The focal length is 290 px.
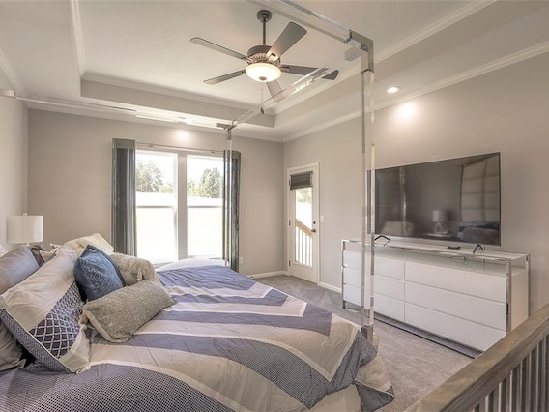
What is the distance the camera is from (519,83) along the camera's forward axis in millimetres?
2651

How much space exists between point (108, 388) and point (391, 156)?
12.0 feet

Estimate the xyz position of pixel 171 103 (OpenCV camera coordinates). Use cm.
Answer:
(-143, -143, 401)

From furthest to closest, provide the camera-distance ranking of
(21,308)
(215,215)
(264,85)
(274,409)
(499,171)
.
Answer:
(215,215)
(264,85)
(499,171)
(274,409)
(21,308)

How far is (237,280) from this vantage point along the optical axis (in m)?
2.54

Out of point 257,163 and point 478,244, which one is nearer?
point 478,244

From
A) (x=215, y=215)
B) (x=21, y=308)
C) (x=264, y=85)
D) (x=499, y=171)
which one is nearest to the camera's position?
(x=21, y=308)

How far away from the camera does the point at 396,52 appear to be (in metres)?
2.89

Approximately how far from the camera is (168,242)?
4.72m

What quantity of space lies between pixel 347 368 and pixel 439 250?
1824 mm

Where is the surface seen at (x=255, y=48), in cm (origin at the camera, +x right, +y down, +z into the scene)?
(-15, -120, 223)

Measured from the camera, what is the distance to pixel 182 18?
246 centimetres

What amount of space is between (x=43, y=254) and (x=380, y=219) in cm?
333

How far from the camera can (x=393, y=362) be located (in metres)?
2.47

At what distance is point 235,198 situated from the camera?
494cm

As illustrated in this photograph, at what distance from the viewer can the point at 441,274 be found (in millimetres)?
2764

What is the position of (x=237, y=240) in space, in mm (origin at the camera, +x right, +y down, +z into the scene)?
(-627, 573, 4857)

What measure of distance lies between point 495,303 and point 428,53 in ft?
7.26

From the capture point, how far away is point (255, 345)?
4.72 ft

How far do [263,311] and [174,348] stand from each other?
0.61 meters

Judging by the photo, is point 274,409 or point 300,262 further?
point 300,262

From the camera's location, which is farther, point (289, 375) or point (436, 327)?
point (436, 327)

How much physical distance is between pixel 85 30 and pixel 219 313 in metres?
2.72
